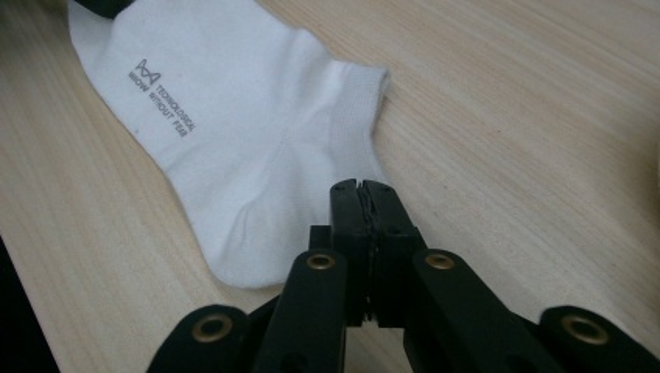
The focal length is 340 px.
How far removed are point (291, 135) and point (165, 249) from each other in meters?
0.060

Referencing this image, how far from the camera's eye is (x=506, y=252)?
0.108 m

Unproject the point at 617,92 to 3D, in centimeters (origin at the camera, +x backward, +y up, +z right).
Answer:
(-12.7, 3.6, 10.9)

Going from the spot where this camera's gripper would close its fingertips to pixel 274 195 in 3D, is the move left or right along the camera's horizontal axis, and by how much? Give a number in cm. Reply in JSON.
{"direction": "left", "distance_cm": 2.5}

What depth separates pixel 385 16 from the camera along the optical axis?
15.4 cm

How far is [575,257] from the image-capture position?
0.105 metres

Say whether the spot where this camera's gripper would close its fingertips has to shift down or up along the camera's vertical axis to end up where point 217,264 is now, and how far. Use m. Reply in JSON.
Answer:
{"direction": "down", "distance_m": 0.018}

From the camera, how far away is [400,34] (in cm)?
14.8

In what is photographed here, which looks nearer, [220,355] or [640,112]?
[220,355]

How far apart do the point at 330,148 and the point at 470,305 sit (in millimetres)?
63

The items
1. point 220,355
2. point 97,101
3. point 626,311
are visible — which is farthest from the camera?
point 97,101

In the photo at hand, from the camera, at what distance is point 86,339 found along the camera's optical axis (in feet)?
0.358

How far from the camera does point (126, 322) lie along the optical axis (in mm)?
110

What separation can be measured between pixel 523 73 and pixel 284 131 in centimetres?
9.8

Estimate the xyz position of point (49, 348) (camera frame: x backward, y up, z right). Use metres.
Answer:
(-0.109, -0.053, -0.091)

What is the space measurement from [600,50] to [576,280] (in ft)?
0.316

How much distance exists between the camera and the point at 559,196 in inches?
4.48

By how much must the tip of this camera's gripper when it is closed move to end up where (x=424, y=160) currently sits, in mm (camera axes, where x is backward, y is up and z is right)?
(-11, 16, 26)

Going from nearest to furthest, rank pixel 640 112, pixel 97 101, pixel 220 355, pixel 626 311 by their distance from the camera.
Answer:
pixel 220 355
pixel 626 311
pixel 640 112
pixel 97 101

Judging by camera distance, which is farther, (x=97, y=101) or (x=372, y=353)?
(x=97, y=101)

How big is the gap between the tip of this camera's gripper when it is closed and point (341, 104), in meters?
0.040

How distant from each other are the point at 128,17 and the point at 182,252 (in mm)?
111

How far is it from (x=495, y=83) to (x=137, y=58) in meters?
0.153

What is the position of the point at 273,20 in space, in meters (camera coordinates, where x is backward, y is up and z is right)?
(-0.148, 0.073, -0.025)

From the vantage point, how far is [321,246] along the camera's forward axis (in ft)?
0.251

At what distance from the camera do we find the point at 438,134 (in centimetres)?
12.7

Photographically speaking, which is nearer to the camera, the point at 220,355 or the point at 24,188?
the point at 220,355
